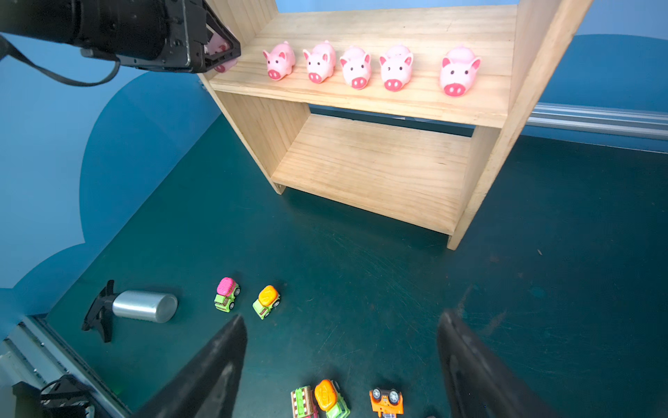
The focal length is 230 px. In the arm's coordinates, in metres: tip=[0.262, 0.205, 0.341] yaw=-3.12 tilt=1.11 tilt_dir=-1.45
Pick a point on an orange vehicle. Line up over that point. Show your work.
Orange vehicle: pixel (386, 399)
Spot straight below the gripper: (375, 361)
Offset right in the picture ≈ 0.011 m
Offset up in the picture ≈ -0.040 m
Picture right, in the arm's axes = (cos(yaw), sin(yaw)) = (cos(-3.12), sin(-3.12)) = (-1.000, -0.022)
Picture up, in the arm's axes = (-sin(yaw), cos(yaw)) = (0.022, -1.000)
Move = offset right * picture right + offset up * picture up = 0.011 * (-1.000, -0.022) + (-0.040) * (0.022, -1.000) = (-0.012, 0.040) m
New position = tip + move = (0.262, 0.205) + (-0.012, 0.040) = (0.250, 0.245) m
Length of the move = sqrt((-0.012)^2 + 0.040^2) = 0.042 m
Lined up before the move (within 0.02 m)? 0.042 >= 0.02, so no
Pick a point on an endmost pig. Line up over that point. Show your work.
Endmost pig: pixel (281, 57)
Spot straight below the gripper: (375, 361)
Offset right in the picture ≈ -0.069 m
Offset up in the picture ≈ 0.279 m
Picture right, in the arm's axes = (cos(yaw), sin(yaw)) = (cos(-3.12), sin(-3.12)) = (-1.000, -0.022)
Picture up, in the arm's axes = (-sin(yaw), cos(yaw)) = (0.022, -1.000)
Move = offset right * picture right + offset up * picture up = -0.069 * (-1.000, -0.022) + 0.279 * (0.022, -1.000) = (0.075, -0.277) m
New position = tip + move = (0.262, 0.205) + (0.075, -0.277) = (0.337, -0.072) m
Length of the move = sqrt(0.075^2 + (-0.277)^2) = 0.287 m
Lined up before the move (within 0.02 m)? 0.287 >= 0.02, so no
